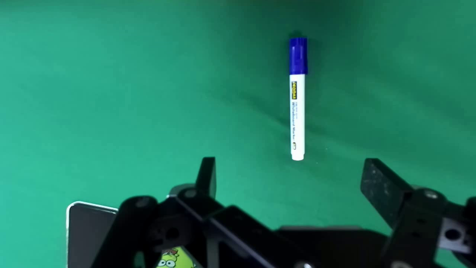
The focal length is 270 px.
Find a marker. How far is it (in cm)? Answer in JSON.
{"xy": [298, 43], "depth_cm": 28.0}
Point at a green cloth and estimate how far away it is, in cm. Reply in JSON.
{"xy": [144, 82], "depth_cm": 31.2}
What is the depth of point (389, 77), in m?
0.29
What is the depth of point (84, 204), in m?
0.36
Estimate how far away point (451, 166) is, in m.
0.31
